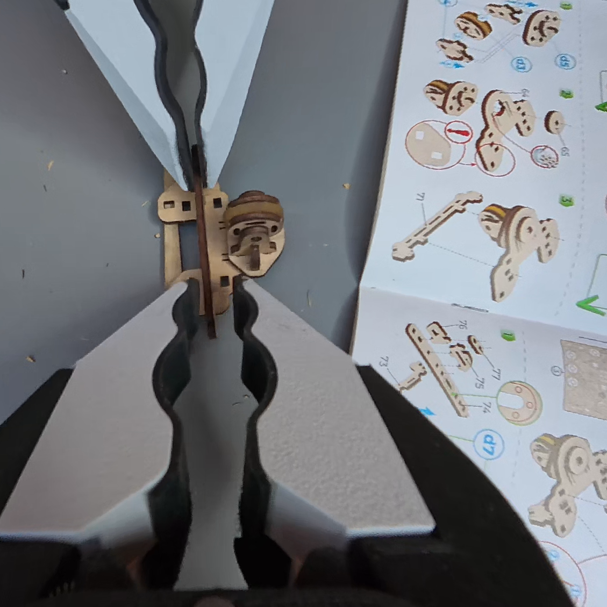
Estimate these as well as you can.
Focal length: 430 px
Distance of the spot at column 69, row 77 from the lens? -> 7.0 inches.
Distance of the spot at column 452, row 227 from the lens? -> 6.9 inches.
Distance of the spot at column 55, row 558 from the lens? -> 2.1 inches.
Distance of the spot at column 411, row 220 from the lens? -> 6.8 inches.
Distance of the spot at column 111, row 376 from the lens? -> 3.4 inches.
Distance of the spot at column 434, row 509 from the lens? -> 2.8 inches.
